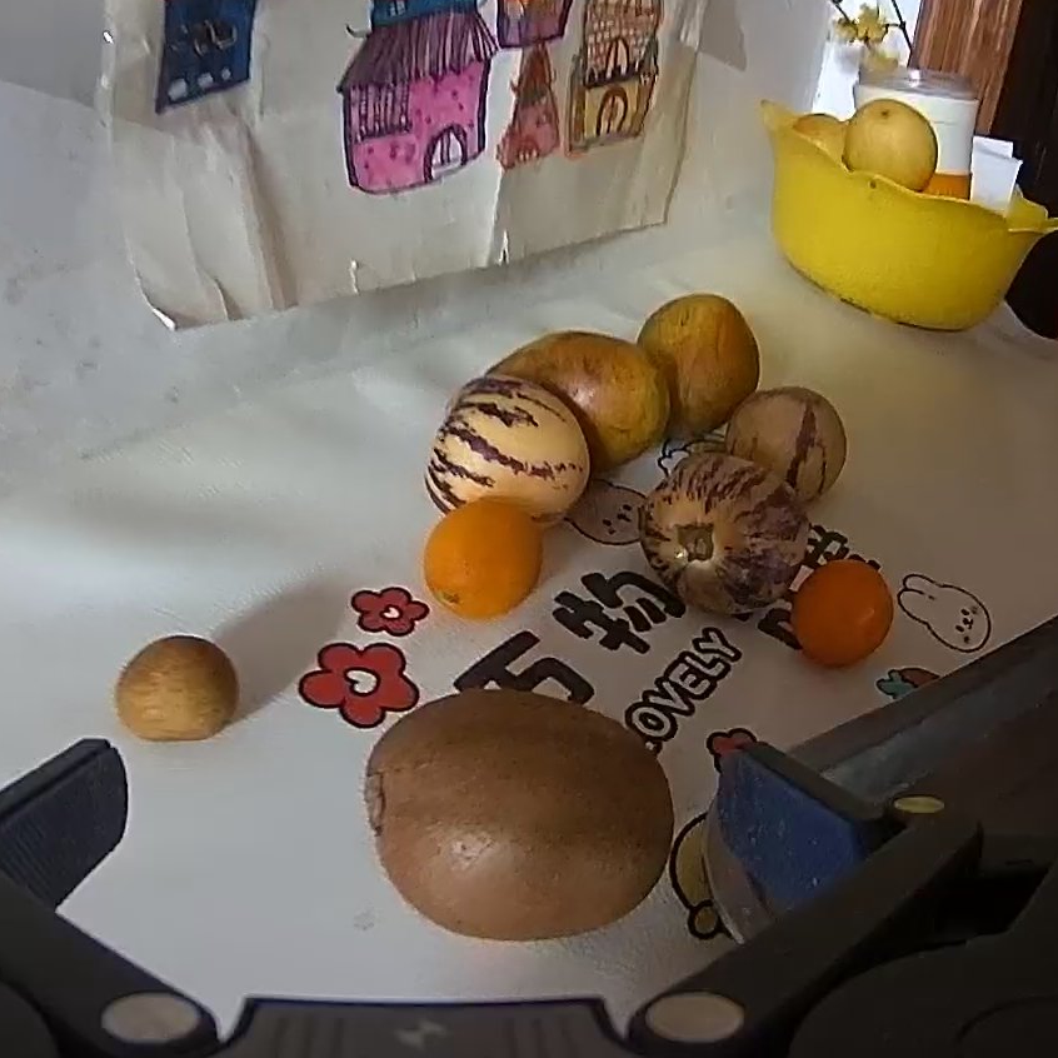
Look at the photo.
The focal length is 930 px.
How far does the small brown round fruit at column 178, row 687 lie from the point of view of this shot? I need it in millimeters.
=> 211 mm
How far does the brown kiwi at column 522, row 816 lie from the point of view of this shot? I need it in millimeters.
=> 170 mm
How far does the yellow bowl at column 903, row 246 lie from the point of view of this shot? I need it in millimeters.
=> 476 mm
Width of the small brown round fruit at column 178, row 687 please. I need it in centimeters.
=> 3.1 cm
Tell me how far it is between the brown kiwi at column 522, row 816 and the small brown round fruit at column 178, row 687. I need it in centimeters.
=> 8.8 cm
